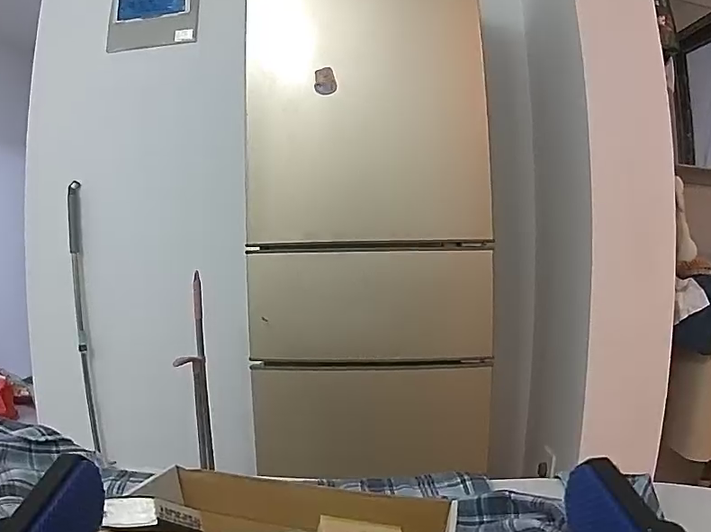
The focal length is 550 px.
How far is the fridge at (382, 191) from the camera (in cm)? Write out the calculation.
Physical size ~ 50.5 cm
Edges: (247, 191), (490, 191)
Size in pixels = 490 - 247 = 243 px
Depth = focal length * physical size / size in pixels = 550 * 50.5 / 243 = 114.3 cm
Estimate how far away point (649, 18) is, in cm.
108.2
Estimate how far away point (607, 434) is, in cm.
119.7
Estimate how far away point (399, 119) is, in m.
1.095
